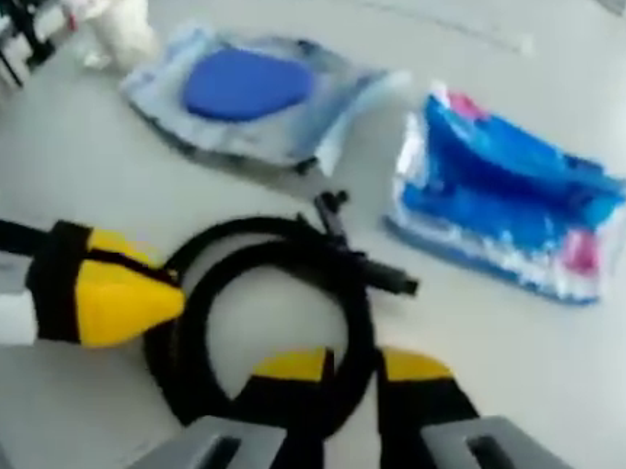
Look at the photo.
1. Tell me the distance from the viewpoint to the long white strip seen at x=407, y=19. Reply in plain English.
Close to 24.1 cm.
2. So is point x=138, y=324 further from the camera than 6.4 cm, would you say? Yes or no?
yes
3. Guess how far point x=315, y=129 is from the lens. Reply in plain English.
16.3 cm, roughly.
